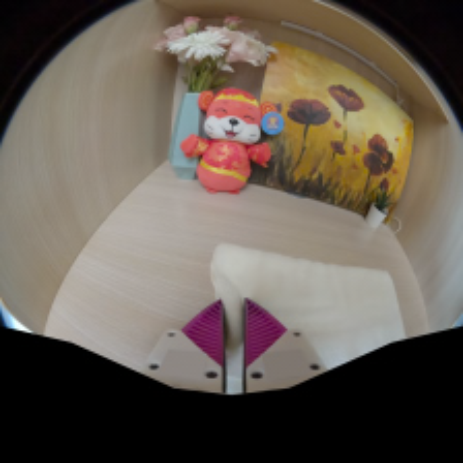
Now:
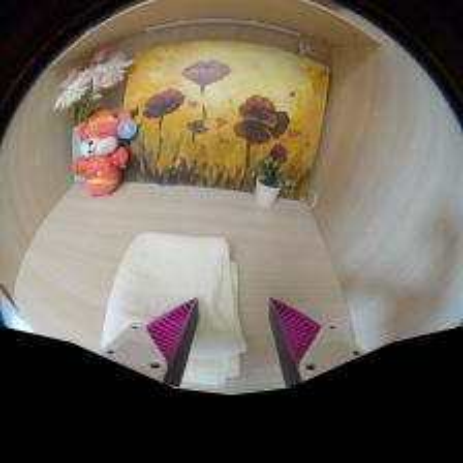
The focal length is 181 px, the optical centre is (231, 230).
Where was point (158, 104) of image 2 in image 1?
[304, 110]
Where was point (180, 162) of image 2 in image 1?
[318, 176]
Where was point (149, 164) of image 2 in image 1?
[285, 170]
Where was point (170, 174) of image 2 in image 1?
[304, 186]
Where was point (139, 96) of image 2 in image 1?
[283, 92]
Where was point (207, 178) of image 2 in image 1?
[335, 197]
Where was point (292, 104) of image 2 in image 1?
[396, 148]
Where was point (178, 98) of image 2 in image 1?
[325, 113]
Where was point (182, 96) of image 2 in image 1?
[329, 112]
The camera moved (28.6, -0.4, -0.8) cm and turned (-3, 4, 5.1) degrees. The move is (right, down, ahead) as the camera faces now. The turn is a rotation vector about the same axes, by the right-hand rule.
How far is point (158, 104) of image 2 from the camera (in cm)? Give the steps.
Match in image 1: (304, 110)
Lens distortion: too large to triangulate
Estimated depth: about 31.4 cm
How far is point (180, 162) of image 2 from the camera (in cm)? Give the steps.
Match in image 1: (318, 176)
Lens distortion: too large to triangulate
Estimated depth: about 39.7 cm
